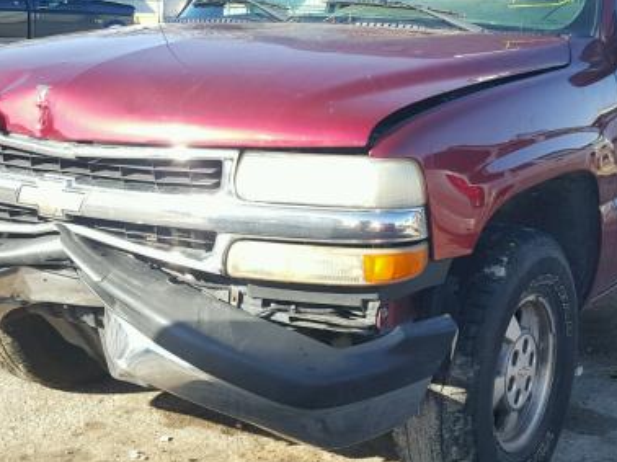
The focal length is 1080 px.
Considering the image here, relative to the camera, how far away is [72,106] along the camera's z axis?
284 centimetres

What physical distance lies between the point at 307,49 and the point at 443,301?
850 millimetres

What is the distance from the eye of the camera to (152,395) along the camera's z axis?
13.8 ft

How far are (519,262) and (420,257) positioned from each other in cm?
51

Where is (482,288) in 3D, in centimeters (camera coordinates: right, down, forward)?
(48, 16, 297)

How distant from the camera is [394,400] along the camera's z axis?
2.64 m

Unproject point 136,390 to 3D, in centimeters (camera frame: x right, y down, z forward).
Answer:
(-67, 62, 424)

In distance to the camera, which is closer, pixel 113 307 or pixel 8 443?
pixel 113 307

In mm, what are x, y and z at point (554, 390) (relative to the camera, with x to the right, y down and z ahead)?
(788, 513, 3451)

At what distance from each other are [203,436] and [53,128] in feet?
4.70

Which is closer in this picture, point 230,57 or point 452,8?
point 230,57

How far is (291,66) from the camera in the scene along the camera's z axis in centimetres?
294

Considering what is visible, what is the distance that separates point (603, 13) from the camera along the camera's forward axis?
368 cm

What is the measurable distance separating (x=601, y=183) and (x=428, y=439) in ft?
3.66

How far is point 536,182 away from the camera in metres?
3.10

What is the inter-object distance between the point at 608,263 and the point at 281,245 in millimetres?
1614

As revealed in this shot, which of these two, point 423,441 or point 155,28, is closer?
point 423,441

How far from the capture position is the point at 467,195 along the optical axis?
2.77 metres

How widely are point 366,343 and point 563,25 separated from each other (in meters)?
1.61

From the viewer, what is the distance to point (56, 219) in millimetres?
2915

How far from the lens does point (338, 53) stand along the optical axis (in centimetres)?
310
